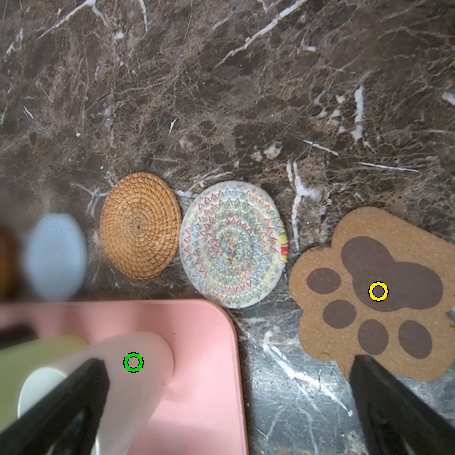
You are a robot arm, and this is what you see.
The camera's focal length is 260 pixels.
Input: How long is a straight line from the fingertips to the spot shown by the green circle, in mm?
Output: 150 millimeters.
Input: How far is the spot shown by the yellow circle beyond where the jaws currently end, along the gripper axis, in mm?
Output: 89 millimeters.
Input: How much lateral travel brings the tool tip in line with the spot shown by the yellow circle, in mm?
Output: 111 millimeters to the right.
